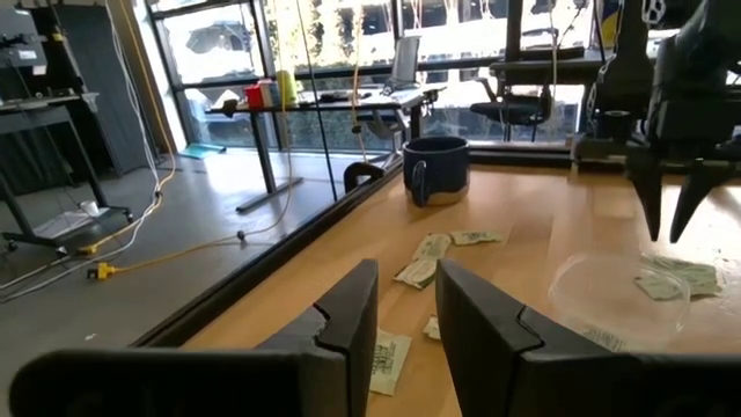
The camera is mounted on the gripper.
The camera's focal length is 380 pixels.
Query: For my lab report, what is the width of the dark blue mug seen at <435, 155>, in m? Digits only.
Result: 0.104
Query: Work out how far the dark blue mug seen at <435, 155> is from the camera's viewpoint. (in m) Digits only.
Result: 0.552
